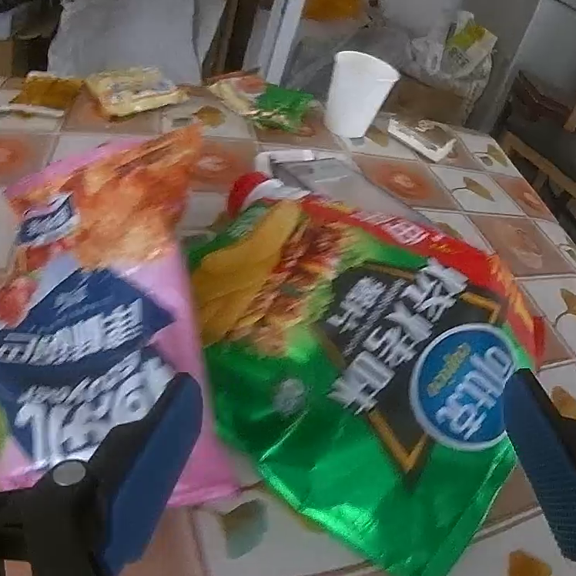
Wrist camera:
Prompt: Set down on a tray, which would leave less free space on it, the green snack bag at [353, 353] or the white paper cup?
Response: the green snack bag

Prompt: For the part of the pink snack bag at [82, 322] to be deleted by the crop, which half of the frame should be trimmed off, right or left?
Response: left

